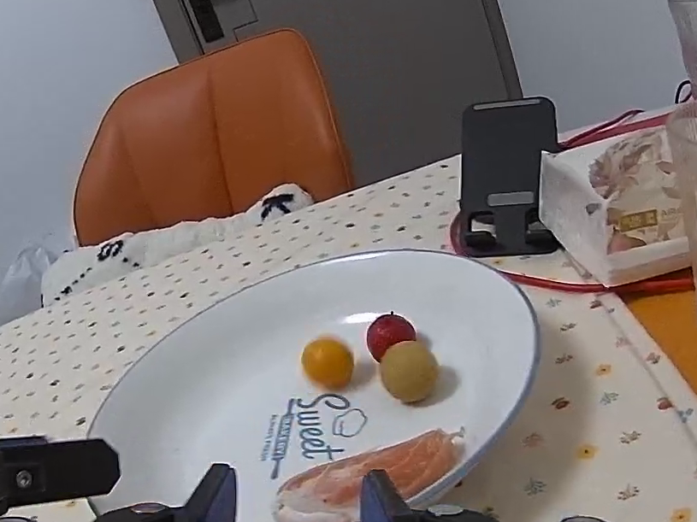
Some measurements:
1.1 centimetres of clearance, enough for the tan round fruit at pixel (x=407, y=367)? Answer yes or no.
No
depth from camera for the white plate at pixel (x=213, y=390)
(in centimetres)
33.4
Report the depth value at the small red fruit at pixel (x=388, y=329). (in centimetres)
30.2
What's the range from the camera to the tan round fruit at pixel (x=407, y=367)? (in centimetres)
27.0
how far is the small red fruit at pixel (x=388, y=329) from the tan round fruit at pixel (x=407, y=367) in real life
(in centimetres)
3.6
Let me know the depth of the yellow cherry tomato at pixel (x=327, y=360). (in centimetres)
30.1
